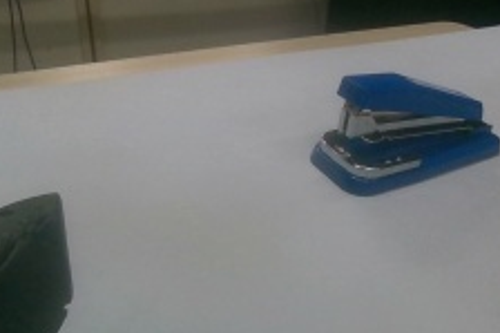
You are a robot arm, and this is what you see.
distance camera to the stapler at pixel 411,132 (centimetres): 30.7
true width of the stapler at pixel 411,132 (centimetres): 6.9
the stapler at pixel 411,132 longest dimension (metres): 0.116
